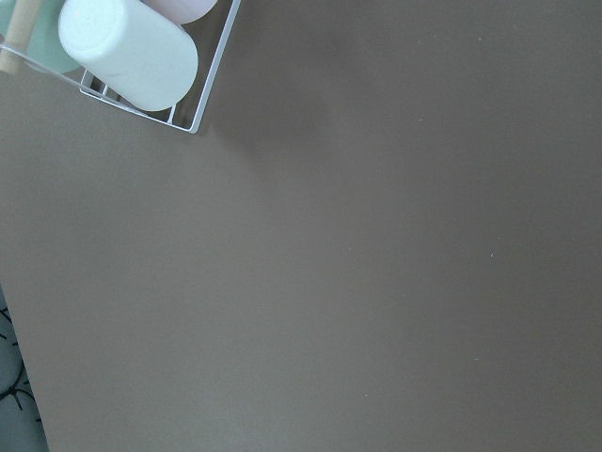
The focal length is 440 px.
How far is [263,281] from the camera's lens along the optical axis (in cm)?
44.8

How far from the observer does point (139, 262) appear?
46.6 centimetres

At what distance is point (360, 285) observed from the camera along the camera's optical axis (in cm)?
43.4

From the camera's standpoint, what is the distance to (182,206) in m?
0.46

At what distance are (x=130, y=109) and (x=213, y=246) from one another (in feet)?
0.54

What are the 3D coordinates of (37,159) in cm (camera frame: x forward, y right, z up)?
(48.0, -29.0, 7.6)

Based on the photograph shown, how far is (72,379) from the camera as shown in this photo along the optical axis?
48.2cm

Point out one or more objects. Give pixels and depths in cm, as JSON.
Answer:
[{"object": "cup rack", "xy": [196, 122], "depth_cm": 44.8}]

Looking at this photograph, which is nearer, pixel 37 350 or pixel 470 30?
pixel 470 30

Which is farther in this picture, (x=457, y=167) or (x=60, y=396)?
(x=60, y=396)

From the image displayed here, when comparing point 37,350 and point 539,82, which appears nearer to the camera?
point 539,82

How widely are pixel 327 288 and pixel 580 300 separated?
23.6 cm

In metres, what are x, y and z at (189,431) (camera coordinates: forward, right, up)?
(0.465, -0.119, -0.216)

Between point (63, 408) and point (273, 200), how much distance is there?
1.087ft

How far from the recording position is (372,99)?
427 millimetres

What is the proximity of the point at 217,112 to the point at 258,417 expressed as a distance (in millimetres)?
318

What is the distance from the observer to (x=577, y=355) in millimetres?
408

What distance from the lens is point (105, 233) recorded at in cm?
47.1
